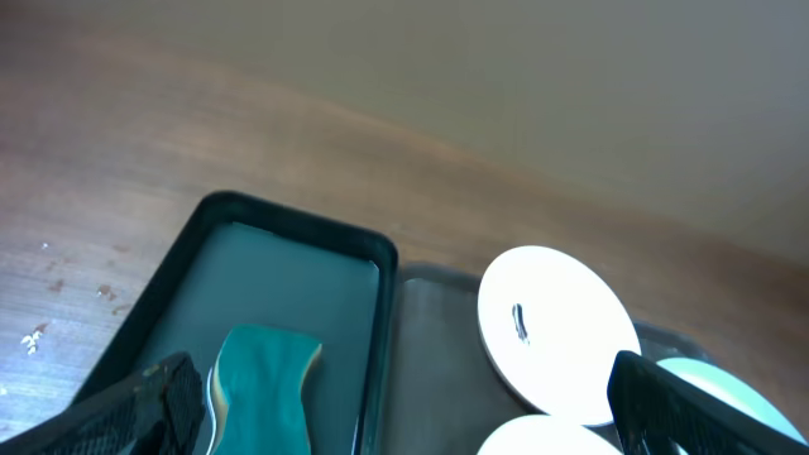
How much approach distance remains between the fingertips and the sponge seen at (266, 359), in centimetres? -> About 15.3 cm.
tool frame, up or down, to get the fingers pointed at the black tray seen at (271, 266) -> Down.
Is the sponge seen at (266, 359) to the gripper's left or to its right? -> Left.
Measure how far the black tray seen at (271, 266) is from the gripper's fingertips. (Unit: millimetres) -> About 316 mm.
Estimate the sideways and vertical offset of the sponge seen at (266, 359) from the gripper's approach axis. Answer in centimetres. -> Left: 10.0 cm; down: 14.4 cm.
